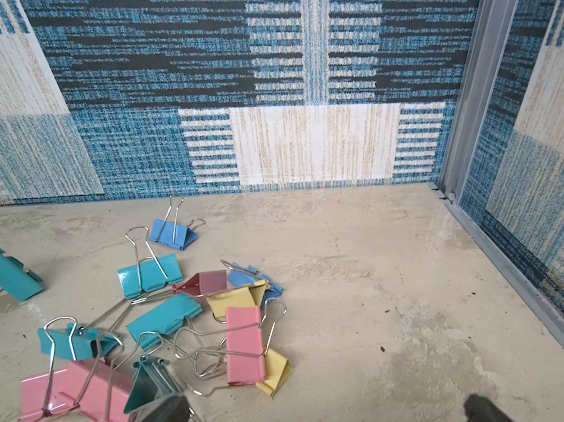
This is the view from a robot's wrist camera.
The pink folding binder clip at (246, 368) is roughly 2.5 centimetres across.
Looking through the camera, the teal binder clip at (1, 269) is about 26.1 centimetres away.
